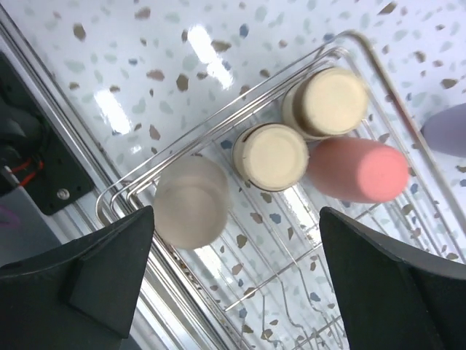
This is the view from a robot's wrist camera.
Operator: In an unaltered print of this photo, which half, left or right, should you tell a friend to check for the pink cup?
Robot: Right.
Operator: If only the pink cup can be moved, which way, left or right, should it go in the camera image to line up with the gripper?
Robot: Left.
